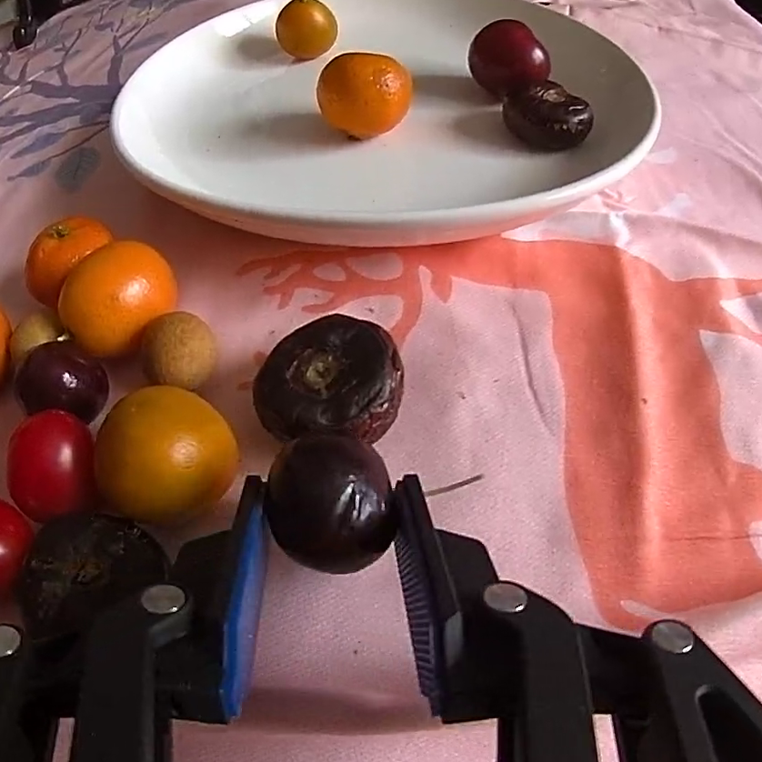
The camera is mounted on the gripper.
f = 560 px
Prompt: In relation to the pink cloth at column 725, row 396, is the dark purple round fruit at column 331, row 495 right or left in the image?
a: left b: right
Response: a: left

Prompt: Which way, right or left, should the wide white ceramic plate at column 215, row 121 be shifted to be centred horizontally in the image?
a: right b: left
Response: a: right

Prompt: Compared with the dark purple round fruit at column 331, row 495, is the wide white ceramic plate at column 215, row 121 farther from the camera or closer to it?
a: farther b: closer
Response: a: farther

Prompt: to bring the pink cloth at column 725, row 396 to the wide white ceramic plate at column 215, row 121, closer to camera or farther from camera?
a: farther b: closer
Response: a: farther

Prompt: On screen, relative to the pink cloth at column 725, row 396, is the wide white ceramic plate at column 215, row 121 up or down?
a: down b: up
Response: b: up

